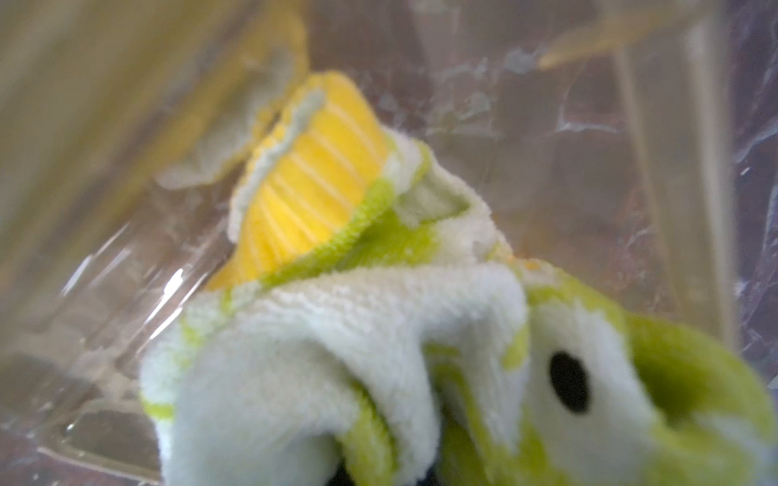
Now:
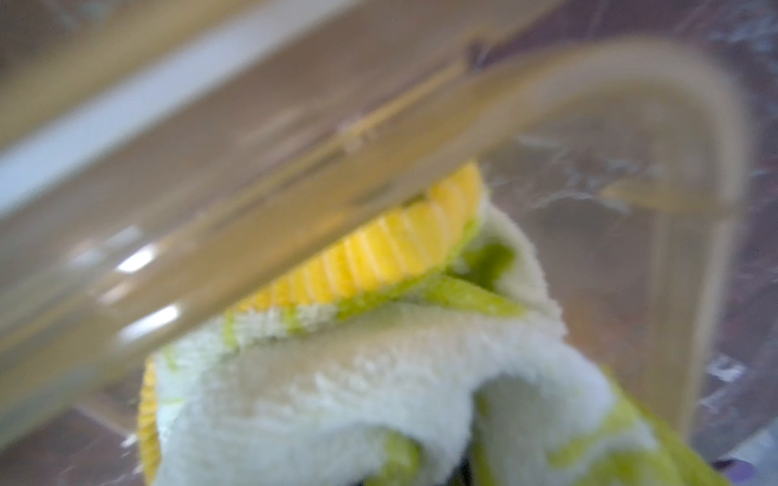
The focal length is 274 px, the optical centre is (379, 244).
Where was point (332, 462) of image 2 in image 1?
moved
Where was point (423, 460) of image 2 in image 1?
moved
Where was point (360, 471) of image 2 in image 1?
moved
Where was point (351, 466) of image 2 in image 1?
moved
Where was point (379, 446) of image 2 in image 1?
moved
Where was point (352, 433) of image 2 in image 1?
moved
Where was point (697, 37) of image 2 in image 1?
out of view
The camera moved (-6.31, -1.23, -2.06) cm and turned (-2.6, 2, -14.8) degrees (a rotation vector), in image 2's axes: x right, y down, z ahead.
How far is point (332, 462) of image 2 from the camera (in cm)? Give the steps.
Same point in image 1: it moved, so can't triangulate
Depth ≈ 5.1 cm
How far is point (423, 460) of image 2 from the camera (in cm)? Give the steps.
Same point in image 1: it moved, so can't triangulate
Depth ≈ 5.3 cm
